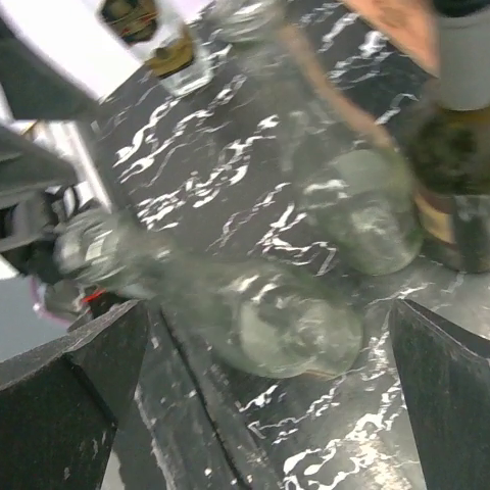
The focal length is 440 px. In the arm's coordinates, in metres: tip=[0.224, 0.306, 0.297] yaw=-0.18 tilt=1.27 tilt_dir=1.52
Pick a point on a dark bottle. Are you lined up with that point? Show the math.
Dark bottle: at (473, 137)
Where the gripper would land if lowered straight down: (395, 376)
Error right in the picture: about 0.078 m
Error up in the picture: about 0.090 m
Picture right, in the arm's axes = (cos(yaw), sin(yaw)) = (cos(-0.18), sin(-0.18)) = (0.984, -0.179)
Picture up, in the arm's axes = (-sin(yaw), cos(yaw)) = (0.179, 0.984)
Move = error right * picture right + error up * picture up = 0.078 * (0.984, -0.179) + 0.090 * (0.179, 0.984) = (0.093, 0.075) m
Target = tip + move = (0.224, 0.306) + (0.093, 0.075) = (0.317, 0.381) m
Length of the move = sqrt(0.093^2 + 0.075^2) = 0.119 m
Lined up (within 0.02 m)? 0.119 >= 0.02, so no
